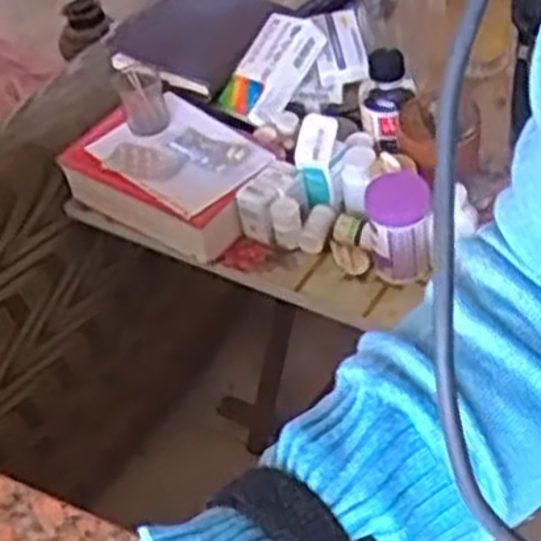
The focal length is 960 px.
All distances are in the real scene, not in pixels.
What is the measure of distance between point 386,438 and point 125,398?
1.14 m

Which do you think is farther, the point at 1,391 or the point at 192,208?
the point at 1,391

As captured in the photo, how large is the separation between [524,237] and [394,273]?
0.66 meters

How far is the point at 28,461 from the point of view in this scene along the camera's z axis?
1.26 meters

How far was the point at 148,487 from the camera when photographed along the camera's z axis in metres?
1.41

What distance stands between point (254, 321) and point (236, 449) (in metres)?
0.21

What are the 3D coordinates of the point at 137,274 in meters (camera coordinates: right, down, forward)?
(-0.178, 0.009, 1.352)

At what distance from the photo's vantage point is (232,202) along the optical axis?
1.03 m

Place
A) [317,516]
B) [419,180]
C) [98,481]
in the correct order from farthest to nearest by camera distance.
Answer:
[98,481] > [419,180] > [317,516]

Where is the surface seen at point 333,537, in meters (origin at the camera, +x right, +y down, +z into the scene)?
(0.019, 0.084, 0.295)

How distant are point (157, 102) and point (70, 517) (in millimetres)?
690

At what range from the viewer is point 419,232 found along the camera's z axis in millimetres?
951

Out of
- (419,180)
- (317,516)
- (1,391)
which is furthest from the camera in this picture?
(1,391)

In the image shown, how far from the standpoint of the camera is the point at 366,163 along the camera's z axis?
40.69 inches

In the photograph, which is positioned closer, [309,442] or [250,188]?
[309,442]

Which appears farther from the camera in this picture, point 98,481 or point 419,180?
point 98,481

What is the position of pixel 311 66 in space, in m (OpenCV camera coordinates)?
(0.049, -0.227, 1.129)

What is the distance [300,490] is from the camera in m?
0.30

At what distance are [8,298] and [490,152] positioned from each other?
1.859ft

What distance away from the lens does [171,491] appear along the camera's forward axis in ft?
4.62

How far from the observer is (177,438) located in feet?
4.78

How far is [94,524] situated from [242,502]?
0.21 m

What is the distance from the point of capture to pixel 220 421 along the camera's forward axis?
1.46 metres
